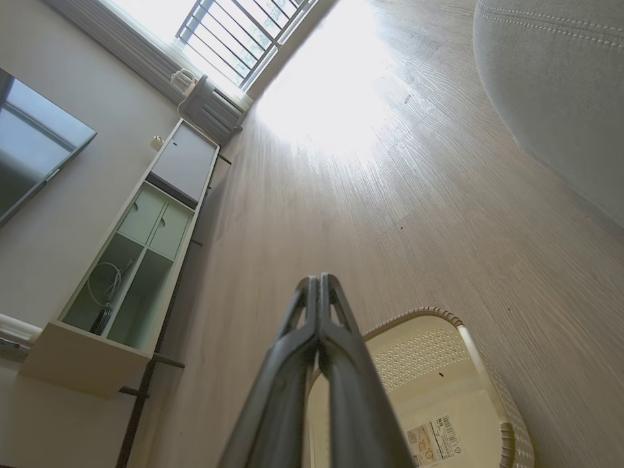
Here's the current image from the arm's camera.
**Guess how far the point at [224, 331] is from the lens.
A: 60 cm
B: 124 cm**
B

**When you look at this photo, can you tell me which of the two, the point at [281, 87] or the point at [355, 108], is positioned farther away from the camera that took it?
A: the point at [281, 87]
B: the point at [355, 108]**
A

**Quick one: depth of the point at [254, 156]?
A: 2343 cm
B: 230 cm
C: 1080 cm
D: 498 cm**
B

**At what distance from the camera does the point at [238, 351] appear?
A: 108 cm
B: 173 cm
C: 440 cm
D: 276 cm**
A

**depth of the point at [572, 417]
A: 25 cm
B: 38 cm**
B

